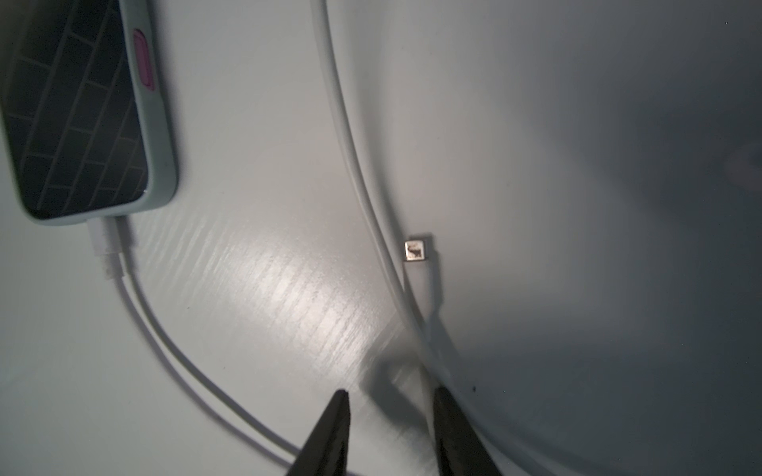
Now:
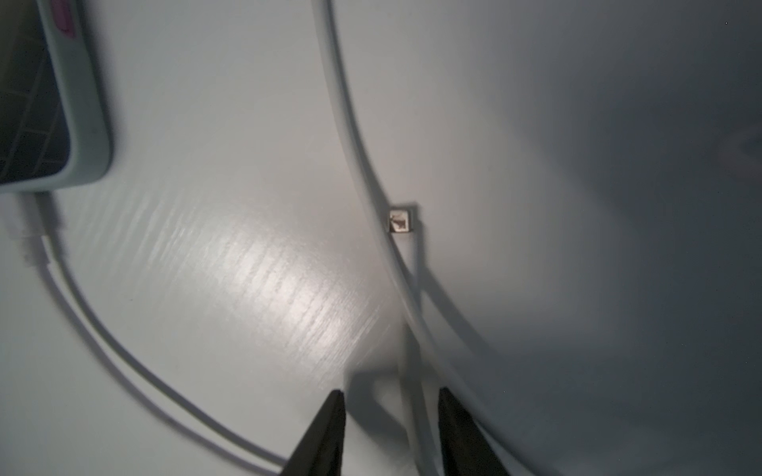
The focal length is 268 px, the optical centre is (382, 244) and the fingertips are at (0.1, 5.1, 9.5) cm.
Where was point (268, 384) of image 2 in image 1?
[304, 385]
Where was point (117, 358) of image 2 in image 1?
[175, 360]
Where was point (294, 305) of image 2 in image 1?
[329, 313]
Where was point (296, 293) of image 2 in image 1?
[330, 302]
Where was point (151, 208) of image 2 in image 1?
[207, 228]
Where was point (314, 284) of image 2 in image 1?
[347, 293]
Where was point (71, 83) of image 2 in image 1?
[150, 126]
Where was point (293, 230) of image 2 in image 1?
[329, 244]
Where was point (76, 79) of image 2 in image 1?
[154, 122]
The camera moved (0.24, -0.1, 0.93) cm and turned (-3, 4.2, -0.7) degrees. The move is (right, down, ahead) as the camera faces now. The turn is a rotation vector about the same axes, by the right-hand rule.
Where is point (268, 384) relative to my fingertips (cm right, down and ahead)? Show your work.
Match in image 1: (304, 385)
Lens distortion: small
With the camera's turn undone = (304, 385) rotated by (3, -4.2, 0.7) degrees = (283, 370)
Shift in x = 283 - 268 = 15 px
Pixels from centre = 283 - 382 = -99 px
Depth = (focal length · move right - pixels from centre · move ahead) / shift = (268 · 0.24 - (-99) · 0.93) / 15 = (64.32 - (-92.07)) / 15 = 156.39 / 15 = 10.4 cm
Right of the camera ≈ -4.5 cm
Down from the camera ≈ 5.1 cm
Offset = (right, down, depth) - fingertips = (-4.5, 5.1, 10.4) - (0.1, 5.1, 9.5) = (-4.6, 0.0, 0.9) cm
Between the fingers? maybe
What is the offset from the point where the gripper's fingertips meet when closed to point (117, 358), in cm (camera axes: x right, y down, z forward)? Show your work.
Match in image 1: (175, 360)
Lens distortion: small
With the camera's turn undone = (175, 360) rotated by (3, -4.2, 0.7) degrees = (145, 348)
Shift in x = 145 - 117 = 28 px
Pixels from centre = 145 - 382 = -237 px
Depth = (focal length · move right - pixels from centre · move ahead) / shift = (268 · 0.24 - (-237) · 0.93) / 28 = (64.32 - (-220.41)) / 28 = 284.73 / 28 = 10.2 cm
Right of the camera ≈ -10.2 cm
Down from the camera ≈ 4.0 cm
Offset = (right, down, depth) - fingertips = (-10.2, 4.0, 10.2) - (0.1, 5.1, 9.5) = (-10.3, -1.1, 0.7) cm
Between the fingers? no
